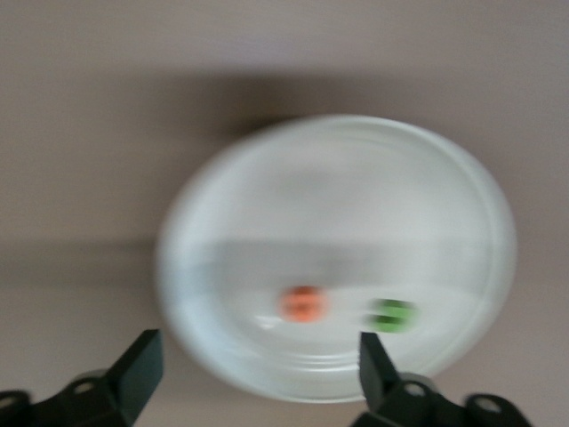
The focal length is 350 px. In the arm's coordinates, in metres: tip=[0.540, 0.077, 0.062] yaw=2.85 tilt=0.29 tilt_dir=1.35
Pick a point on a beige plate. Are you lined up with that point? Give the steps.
Beige plate: at (356, 177)
Going straight down, the gripper lands at: (266, 270)
Error right in the image ≈ 0.054 m
Error up in the image ≈ 0.061 m
Image right, in the arm's axes = (cos(yaw), sin(yaw)) = (cos(2.85), sin(2.85)) = (-0.958, 0.287)
Image up, in the arm's axes = (-sin(yaw), cos(yaw)) = (-0.287, -0.958)
Move = error right · image right + error up · image up = 0.054 · (-0.958, 0.287) + 0.061 · (-0.287, -0.958) = (-0.069, -0.043) m
New position = tip + move = (0.540, 0.077) + (-0.069, -0.043) = (0.471, 0.034) m
Distance to move = √((-0.069)² + (-0.043)²) = 0.081 m
Lined up (within 0.02 m)? 0.081 ≥ 0.02, so no
